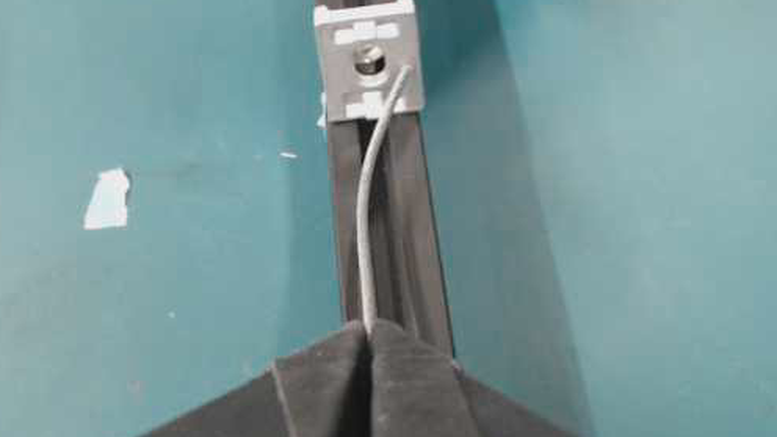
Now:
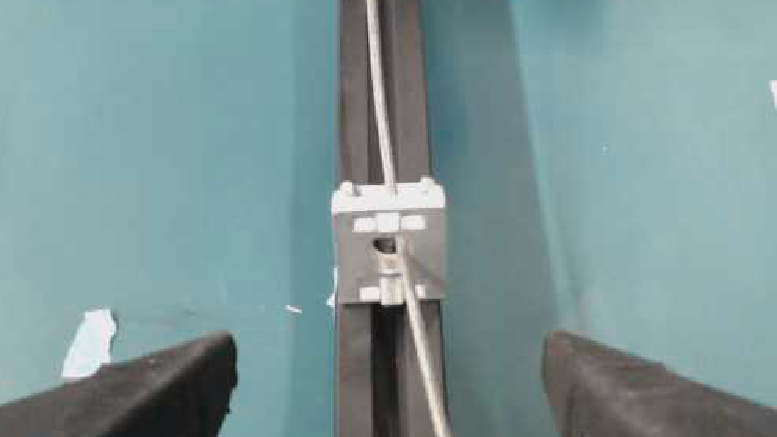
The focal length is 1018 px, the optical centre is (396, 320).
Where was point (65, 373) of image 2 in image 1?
[87, 225]
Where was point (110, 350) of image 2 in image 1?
[126, 201]
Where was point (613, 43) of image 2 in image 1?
out of view
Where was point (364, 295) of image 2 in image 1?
[350, 111]
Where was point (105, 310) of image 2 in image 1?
[118, 170]
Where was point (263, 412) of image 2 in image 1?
[269, 243]
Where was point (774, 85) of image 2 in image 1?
out of view
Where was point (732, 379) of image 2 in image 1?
[687, 180]
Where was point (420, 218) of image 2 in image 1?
[394, 26]
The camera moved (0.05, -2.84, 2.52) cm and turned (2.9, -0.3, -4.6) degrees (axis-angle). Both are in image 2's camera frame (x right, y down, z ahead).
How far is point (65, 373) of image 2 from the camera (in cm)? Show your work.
Match in image 1: (87, 225)
Lens distortion: small
Without the rotation = (87, 225) rotated by (-2.9, 0.3, 4.6) degrees = (101, 253)
Disparity in y = 253 - 373 = -120 px
Pixels from centre = 253 - 320 = -67 px
Depth = (focal length × move down - pixels from centre × move ahead) / disparity = (1018 × (-2.84) - (-67) × 2.52) / (-120) = (-2891.12 - (-168.84)) / (-120) = -2722.28 / (-120) = 22.7 cm
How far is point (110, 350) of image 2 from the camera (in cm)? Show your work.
Match in image 1: (126, 201)
Lens distortion: small
Without the rotation = (126, 201) rotated by (-2.9, 0.3, 4.6) degrees = (141, 232)
Disparity in y = 232 - 350 = -118 px
Pixels from centre = 232 - 320 = -88 px
Depth = (focal length × move down - pixels from centre × move ahead) / disparity = (1018 × (-2.84) - (-88) × 2.52) / (-118) = (-2891.12 - (-221.76)) / (-118) = -2669.36 / (-118) = 22.6 cm
